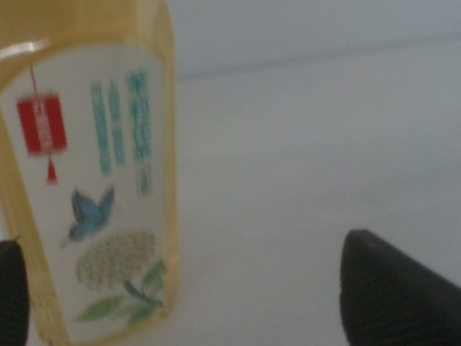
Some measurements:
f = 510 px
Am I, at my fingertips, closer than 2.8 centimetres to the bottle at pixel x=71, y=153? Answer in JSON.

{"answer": false}

